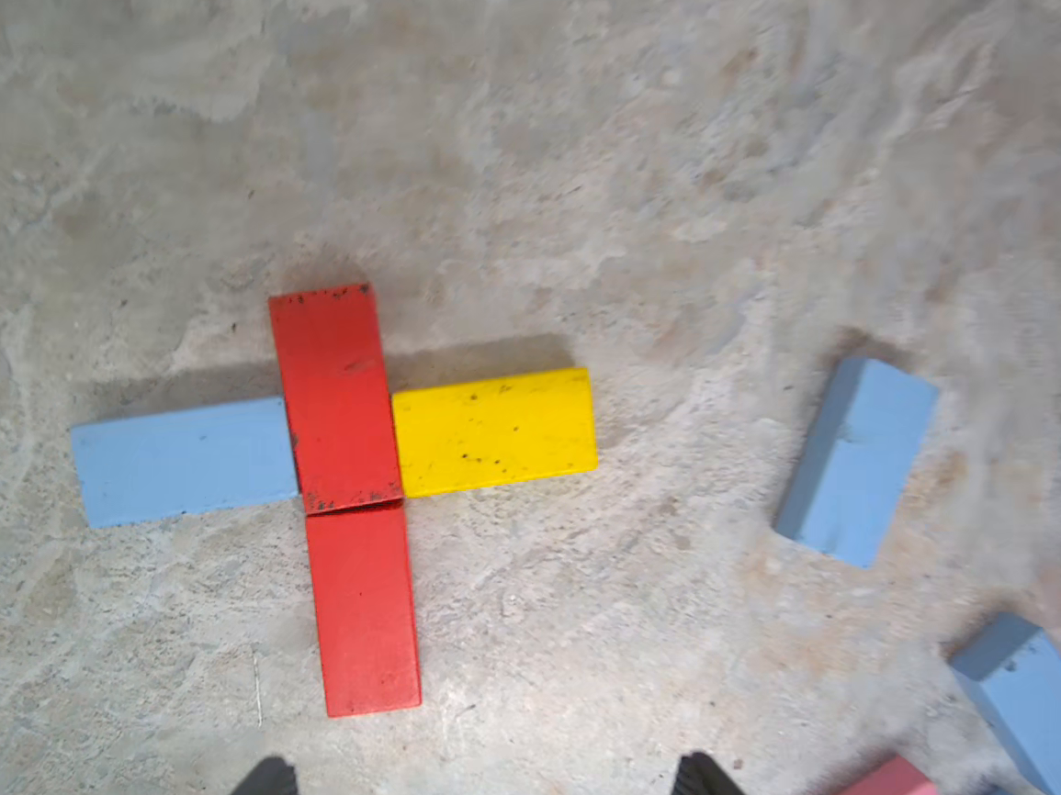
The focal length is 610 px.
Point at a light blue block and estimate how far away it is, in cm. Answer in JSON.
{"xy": [210, 458], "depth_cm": 17.5}
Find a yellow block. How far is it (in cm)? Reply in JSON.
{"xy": [491, 431], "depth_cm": 18.2}
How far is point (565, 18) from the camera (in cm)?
18.1
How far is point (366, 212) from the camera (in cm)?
18.3
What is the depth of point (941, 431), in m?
0.209
